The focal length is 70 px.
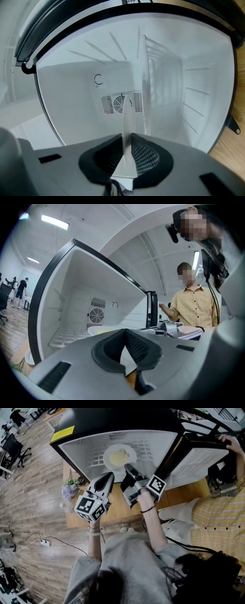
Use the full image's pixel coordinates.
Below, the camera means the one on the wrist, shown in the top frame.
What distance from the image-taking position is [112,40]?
0.335 ft

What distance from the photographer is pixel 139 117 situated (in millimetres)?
313

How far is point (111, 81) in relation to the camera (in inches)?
11.35

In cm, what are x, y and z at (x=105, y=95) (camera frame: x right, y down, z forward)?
(-7.3, -1.0, 31.1)

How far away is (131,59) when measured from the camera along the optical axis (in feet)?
0.759

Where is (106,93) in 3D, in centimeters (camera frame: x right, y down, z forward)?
(-6.8, -1.9, 30.8)

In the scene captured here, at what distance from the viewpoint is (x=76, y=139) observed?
19.8cm

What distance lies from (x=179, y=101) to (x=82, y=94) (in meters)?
0.392

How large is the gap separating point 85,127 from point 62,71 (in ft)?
0.668

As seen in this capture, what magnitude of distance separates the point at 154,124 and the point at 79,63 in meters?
0.369

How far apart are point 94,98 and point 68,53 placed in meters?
0.232

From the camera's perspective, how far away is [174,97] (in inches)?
10.11

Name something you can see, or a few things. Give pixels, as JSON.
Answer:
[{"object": "plate", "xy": [130, 119]}]

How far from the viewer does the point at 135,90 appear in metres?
0.283

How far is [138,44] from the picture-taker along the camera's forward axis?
12.6 cm

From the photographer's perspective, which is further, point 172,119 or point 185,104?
point 172,119

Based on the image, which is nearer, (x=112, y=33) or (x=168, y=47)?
(x=112, y=33)

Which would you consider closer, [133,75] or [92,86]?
[133,75]
